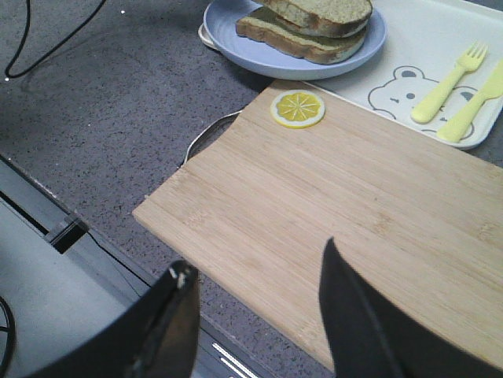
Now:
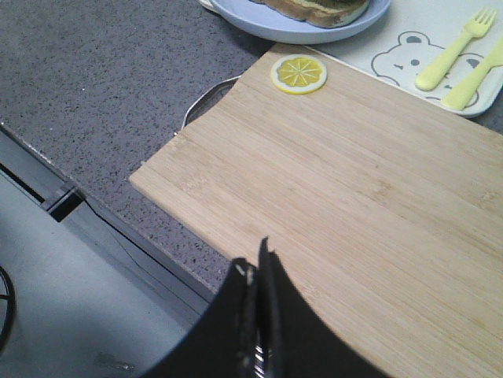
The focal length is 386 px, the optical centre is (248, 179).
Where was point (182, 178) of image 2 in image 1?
[185, 212]
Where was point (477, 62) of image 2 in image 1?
[471, 95]
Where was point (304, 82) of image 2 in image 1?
[303, 116]
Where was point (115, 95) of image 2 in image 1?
[119, 130]
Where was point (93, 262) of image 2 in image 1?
[95, 293]
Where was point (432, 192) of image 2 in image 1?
[431, 224]
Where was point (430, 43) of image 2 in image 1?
[424, 77]
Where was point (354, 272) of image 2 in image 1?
hidden
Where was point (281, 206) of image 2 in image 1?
[283, 239]
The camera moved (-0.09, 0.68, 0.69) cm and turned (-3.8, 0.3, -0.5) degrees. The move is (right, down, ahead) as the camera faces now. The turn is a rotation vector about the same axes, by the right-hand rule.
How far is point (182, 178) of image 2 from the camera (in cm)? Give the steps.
Match in image 1: (185, 212)
Lens distortion: small
Corrected for the turn = (185, 212) rotated by (3.8, -0.3, 0.5) degrees = (183, 186)
Shift in y = 186 − 178 = 8 px, too small to triangulate
Estimated depth ≈ 34.4 cm
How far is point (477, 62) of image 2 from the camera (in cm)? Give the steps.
Match in image 1: (471, 95)
Lens distortion: small
Corrected for the turn = (471, 95) rotated by (3.8, -0.3, 0.5) degrees = (473, 70)
Shift in y = 70 − 62 = 8 px, too small to triangulate
Estimated depth ≈ 42.5 cm
